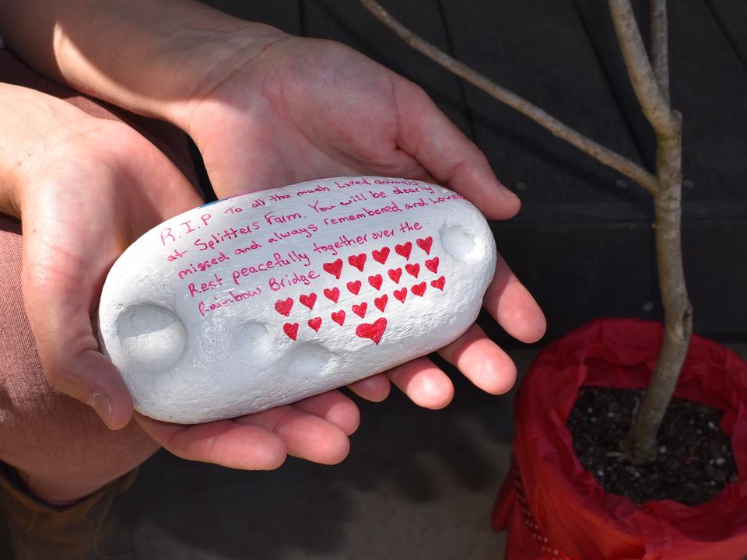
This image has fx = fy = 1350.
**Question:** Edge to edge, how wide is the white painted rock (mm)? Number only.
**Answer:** 86

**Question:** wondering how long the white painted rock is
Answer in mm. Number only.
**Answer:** 165

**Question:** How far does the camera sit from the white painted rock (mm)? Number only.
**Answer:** 551

